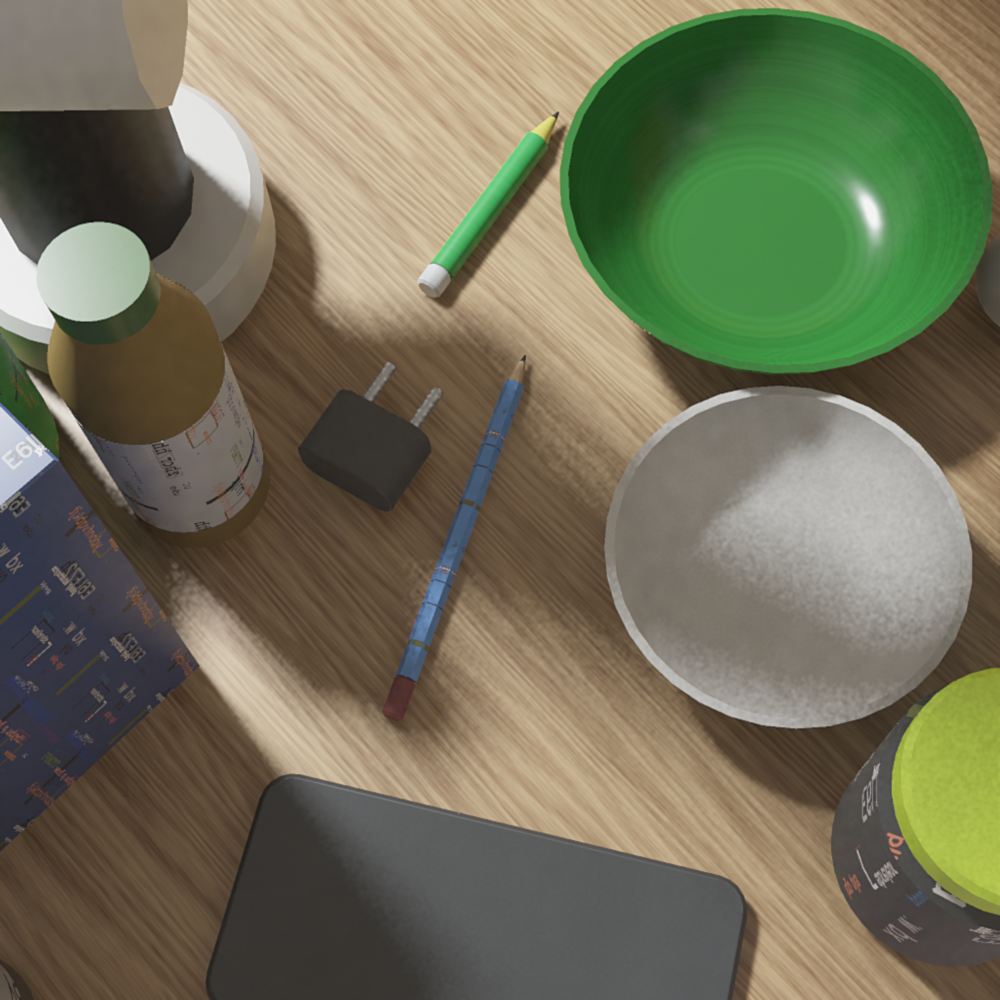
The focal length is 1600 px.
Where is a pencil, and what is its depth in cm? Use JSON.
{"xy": [454, 546], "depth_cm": 53.4}
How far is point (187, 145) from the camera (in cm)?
56.4
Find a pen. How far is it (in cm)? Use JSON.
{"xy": [486, 209], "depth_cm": 58.1}
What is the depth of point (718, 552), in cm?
53.3
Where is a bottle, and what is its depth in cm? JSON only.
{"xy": [151, 388], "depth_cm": 44.6}
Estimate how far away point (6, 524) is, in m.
0.38
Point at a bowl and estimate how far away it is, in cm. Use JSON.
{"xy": [788, 557], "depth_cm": 53.2}
